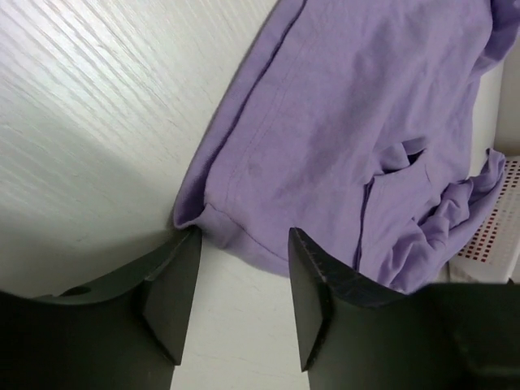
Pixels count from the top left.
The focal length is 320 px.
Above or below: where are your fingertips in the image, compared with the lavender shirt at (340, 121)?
below
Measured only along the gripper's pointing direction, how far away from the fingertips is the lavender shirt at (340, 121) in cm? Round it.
8
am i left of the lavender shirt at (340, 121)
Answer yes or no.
yes
